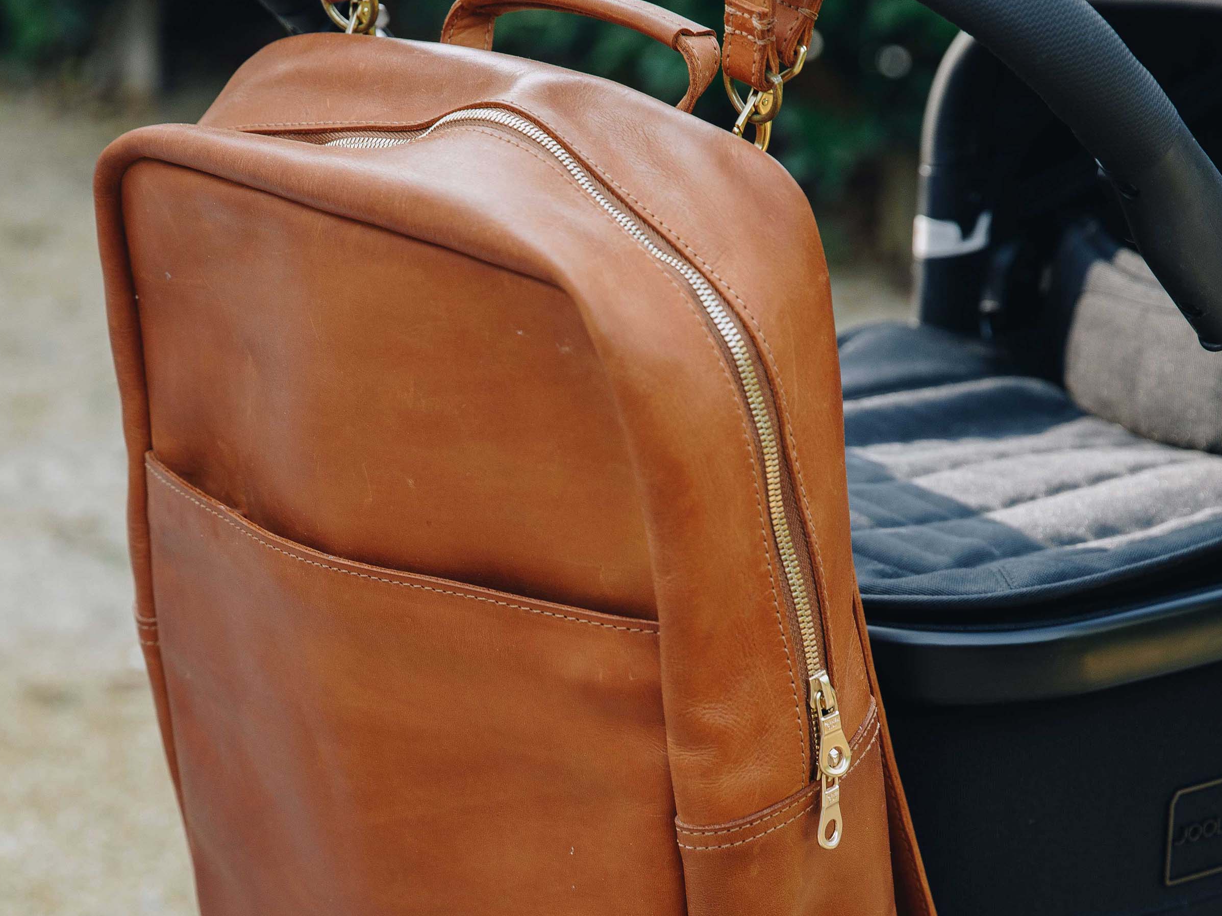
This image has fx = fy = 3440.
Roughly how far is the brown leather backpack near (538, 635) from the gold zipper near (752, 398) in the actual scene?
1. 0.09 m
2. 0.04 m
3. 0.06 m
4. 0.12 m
4
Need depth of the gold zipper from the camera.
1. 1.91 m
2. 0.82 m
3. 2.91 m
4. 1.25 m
4
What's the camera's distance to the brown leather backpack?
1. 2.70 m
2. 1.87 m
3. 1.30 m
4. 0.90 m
3
